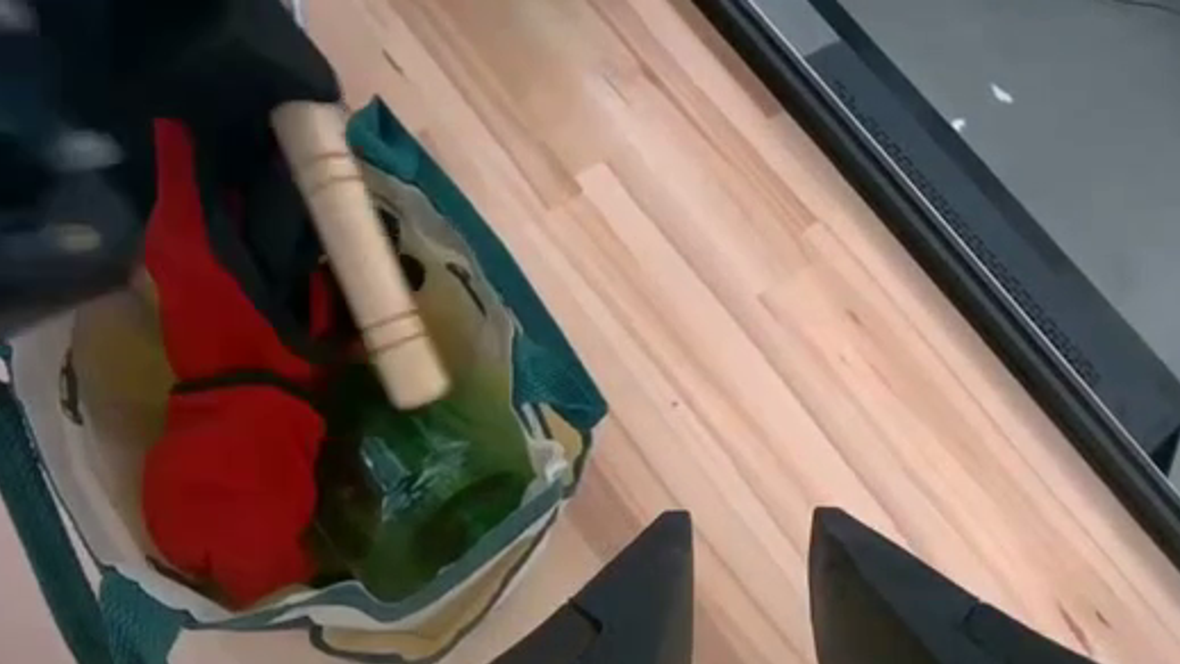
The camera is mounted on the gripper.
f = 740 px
Jaw opening for the wooden handle?
-> 0.7 inches.
Looking at this picture, how long is the wooden handle?
1. 2.2 inches
2. 1.3 inches
3. 3.6 inches
4. 0.8 inches
-> 3
For this image, determine the depth of the wooden handle.
1. 5.1 inches
2. 8.3 inches
-> 2
